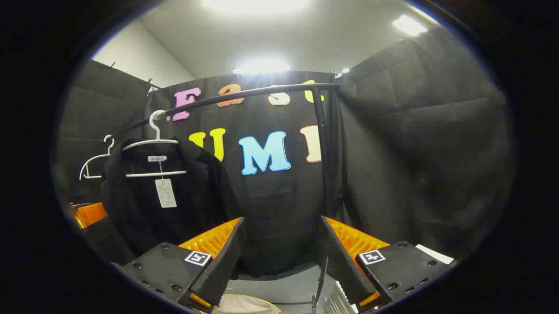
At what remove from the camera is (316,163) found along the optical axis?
3.494ft

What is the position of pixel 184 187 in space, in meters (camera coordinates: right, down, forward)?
(-0.250, 0.091, 0.336)

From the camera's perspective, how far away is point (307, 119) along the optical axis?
3.661ft

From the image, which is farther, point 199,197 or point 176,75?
point 176,75

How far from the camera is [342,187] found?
3.368 ft

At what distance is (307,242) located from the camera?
39.76 inches

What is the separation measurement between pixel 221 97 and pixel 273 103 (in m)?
0.885

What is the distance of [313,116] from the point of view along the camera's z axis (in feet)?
3.685

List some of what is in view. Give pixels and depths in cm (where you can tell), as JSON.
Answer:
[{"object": "jacket", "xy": [168, 204], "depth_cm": 30.5}, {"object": "hamper", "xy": [243, 308]}]

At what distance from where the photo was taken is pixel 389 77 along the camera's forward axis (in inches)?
22.59

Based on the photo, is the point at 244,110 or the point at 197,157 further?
the point at 244,110

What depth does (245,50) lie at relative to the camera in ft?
6.121

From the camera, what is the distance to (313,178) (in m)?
1.048

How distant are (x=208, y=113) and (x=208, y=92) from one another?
22.8 centimetres

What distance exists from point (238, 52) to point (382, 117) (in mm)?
2489

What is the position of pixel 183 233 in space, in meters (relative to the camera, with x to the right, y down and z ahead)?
(-0.274, 0.246, 0.311)

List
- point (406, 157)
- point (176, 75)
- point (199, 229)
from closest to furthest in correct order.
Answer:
point (199, 229) < point (406, 157) < point (176, 75)

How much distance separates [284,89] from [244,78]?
107.3cm
